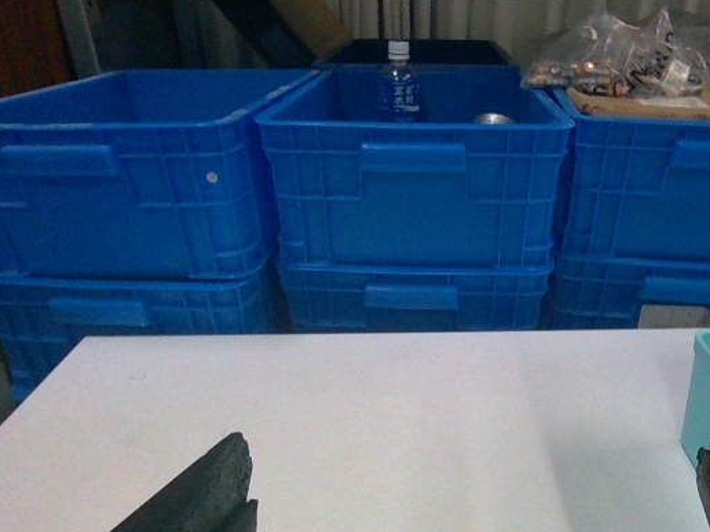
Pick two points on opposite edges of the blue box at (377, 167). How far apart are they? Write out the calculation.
Physical span ≈ 29.0 cm
Edges: (273, 167), (559, 167)
Apparent span = 559 - 273 = 286 px
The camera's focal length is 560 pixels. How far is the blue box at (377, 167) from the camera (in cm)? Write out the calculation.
Depth = focal length · physical span / apparent span = 560 · 29.0 / 286 = 56.8 cm
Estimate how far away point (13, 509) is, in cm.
39.6
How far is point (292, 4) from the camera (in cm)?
135.6
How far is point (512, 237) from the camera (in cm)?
60.1
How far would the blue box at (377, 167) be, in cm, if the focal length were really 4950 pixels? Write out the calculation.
Depth = focal length · physical span / apparent span = 4950 · 29.0 / 286 = 501.9 cm
